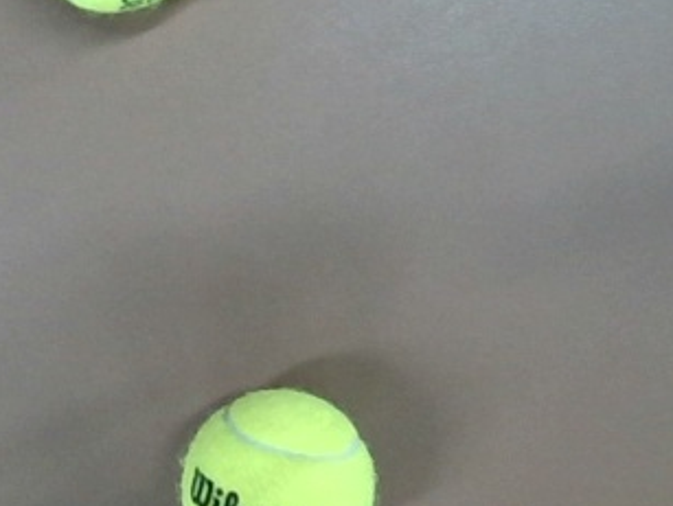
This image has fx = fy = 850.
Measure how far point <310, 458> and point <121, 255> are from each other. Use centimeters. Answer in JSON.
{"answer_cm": 10.7}
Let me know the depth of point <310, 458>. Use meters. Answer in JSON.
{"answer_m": 0.281}
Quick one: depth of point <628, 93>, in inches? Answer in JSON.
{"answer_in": 12.4}
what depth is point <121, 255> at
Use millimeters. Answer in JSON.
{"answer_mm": 321}
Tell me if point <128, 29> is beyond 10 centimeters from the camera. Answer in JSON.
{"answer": true}
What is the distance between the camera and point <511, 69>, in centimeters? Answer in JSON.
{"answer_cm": 31.4}
